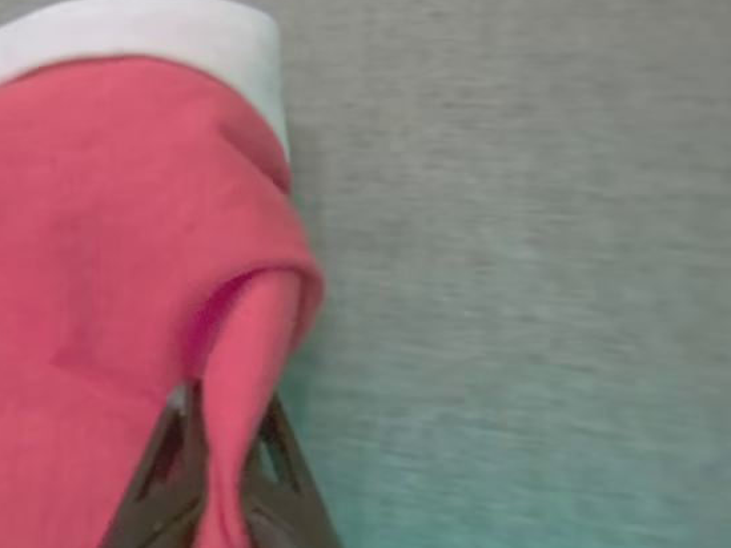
estimated 3D distance, point (503,305) to point (621,366) (centimetres) = 2.4
viewer distance to point (621,366) (centimetres) = 14.1
depth of point (505,377) (centimetres) = 13.8
camera depth of point (551,154) (centimetres) = 16.8
which farther point (503,402) or point (555,201) = point (555,201)
point (362,535) z distance from camera (centimetres) = 12.3
camera depth of point (503,305) (centimetres) = 14.7
measured distance point (362,535) to point (505,377) (centimetres) = 4.1
